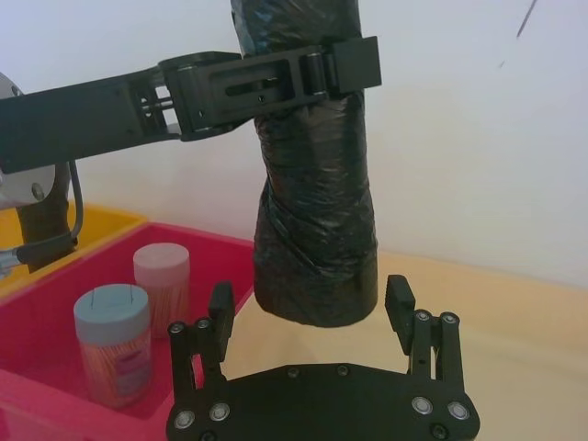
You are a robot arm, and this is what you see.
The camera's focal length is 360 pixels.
- d_depth(the point at <480, 125>, the point at <420, 325>): 0.18 m
- depth gap the point at <116, 340> vs the point at <50, 421>: 0.05 m
- distance from camera to the point at <450, 155>: 0.34 m
- the point at <548, 411> depth (from camera): 0.31 m
- the point at <337, 65> range from camera: 0.12 m
